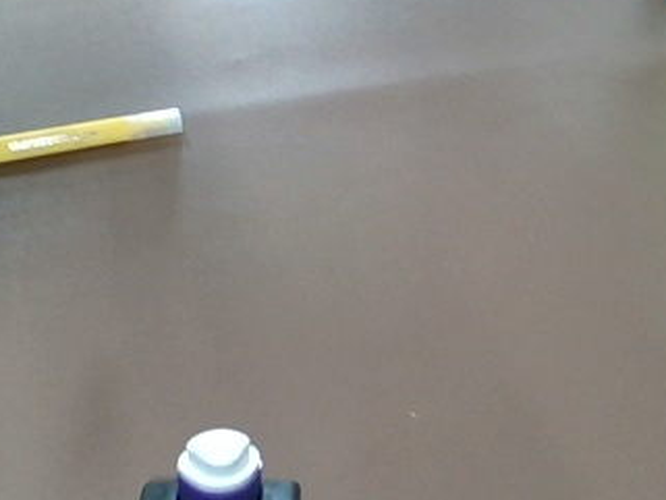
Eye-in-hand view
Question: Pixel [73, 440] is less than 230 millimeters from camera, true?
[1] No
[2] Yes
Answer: [1]

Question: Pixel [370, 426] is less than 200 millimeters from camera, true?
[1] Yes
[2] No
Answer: [2]

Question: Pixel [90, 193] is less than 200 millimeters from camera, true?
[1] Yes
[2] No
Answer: [2]

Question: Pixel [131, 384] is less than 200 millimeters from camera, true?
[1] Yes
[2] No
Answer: [2]

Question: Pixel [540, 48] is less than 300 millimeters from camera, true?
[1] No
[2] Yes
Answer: [1]

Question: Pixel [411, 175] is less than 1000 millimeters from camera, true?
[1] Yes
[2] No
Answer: [1]

